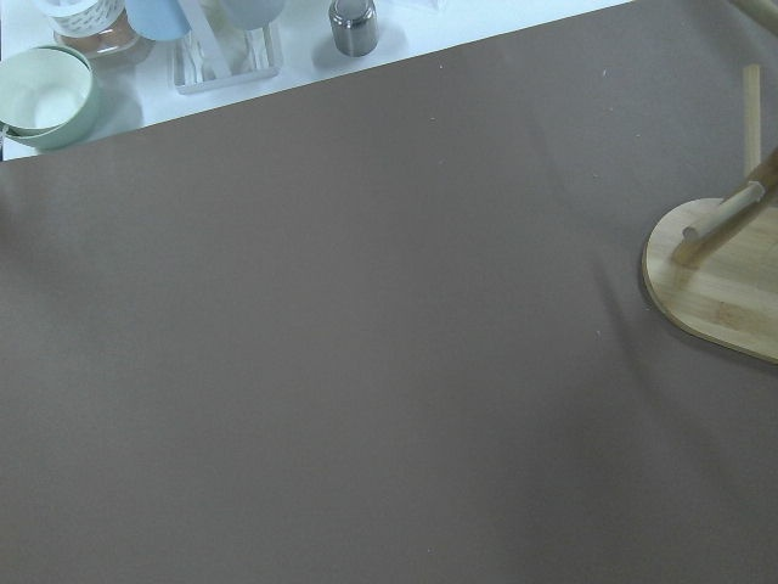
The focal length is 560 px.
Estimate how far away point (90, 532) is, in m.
0.457
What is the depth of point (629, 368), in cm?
46.7
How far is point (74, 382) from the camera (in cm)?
50.0
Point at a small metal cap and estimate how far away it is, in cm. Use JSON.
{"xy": [353, 17], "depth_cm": 67.3}
